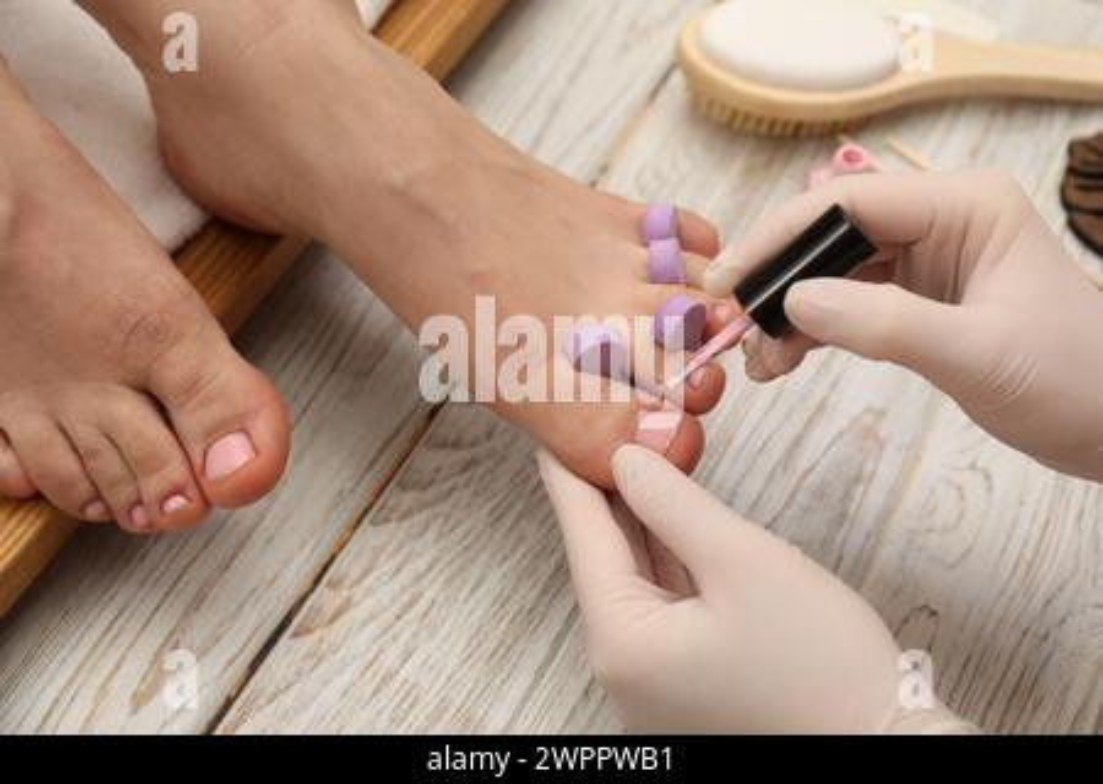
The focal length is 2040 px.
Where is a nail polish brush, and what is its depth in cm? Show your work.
Pixel: (780, 278)
Edge pixels: (665, 388), (854, 224)
Size in the image = sqrt((854 - 665)**2 + (388 - 224)**2) = 250 px
Real size ~ 7.3 cm
Depth = focal length * real size / size in the image = 2040 * 7.3 / 250 = 59.6 cm
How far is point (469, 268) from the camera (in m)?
0.651
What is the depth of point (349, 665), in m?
0.633
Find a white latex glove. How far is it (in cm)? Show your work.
Pixel: (721, 618)
Edge pixels: (540, 466), (966, 731)
Size in the image = sqrt((966 - 540)**2 + (731 - 466)**2) = 502 px
Real size ~ 13.9 cm
Depth = focal length * real size / size in the image = 2040 * 13.9 / 502 = 56.5 cm
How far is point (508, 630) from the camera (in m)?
0.643
